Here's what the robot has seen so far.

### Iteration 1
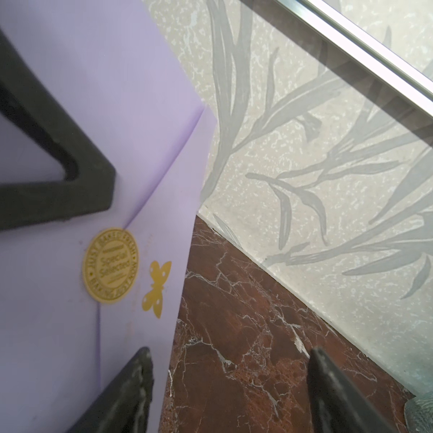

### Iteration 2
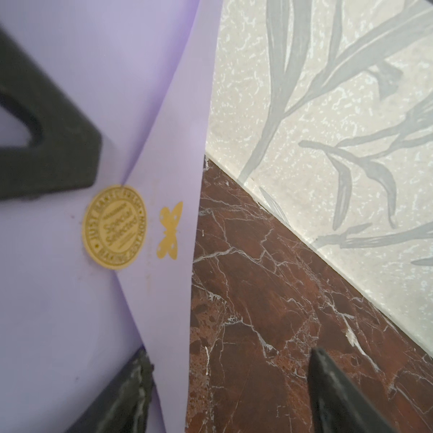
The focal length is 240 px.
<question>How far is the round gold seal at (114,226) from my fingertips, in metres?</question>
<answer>Approximately 0.063 metres.</answer>
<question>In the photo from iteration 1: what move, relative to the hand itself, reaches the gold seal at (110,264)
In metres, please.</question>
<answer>Left by 0.044 metres, up by 0.034 metres, forward by 0.010 metres.</answer>
